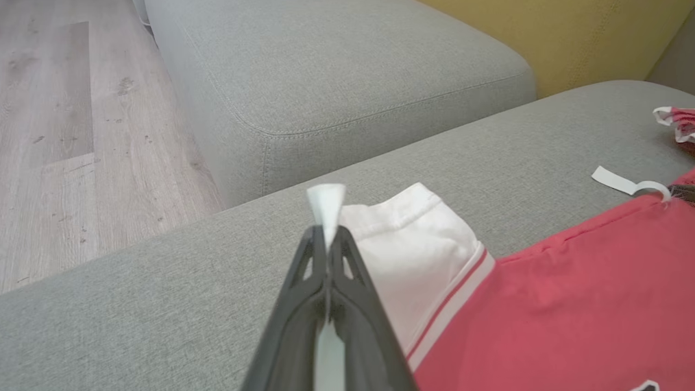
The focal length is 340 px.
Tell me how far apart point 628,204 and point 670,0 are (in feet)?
1.841

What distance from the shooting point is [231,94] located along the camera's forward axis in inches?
18.75

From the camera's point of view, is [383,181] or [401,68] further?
[401,68]

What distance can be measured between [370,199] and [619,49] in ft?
2.021

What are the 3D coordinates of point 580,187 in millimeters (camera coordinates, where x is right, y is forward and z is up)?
(202, 300, 7)

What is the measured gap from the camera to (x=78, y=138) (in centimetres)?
91.9

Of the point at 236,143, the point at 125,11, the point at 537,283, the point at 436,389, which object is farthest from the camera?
the point at 125,11

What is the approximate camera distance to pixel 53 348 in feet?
0.603

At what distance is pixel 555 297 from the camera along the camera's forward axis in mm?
204

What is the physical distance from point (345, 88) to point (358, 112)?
0.044 meters

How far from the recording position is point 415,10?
0.713m

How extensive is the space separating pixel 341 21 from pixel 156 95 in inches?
32.00

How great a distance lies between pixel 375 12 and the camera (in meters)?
0.661

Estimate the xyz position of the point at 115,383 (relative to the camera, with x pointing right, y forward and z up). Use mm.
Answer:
(-127, 168, -103)

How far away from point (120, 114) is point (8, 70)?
68.9cm

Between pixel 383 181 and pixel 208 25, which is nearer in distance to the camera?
pixel 383 181

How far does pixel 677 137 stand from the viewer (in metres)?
0.343

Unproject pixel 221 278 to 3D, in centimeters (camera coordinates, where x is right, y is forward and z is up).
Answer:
(-8.8, 22.4, -5.7)

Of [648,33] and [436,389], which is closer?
[436,389]

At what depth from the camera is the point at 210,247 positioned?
0.249m

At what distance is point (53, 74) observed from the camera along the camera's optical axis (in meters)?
1.192

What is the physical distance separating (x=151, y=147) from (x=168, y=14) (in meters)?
0.353

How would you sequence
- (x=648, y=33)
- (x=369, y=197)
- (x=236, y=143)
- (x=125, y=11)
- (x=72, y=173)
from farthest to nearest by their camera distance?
(x=125, y=11)
(x=72, y=173)
(x=648, y=33)
(x=236, y=143)
(x=369, y=197)
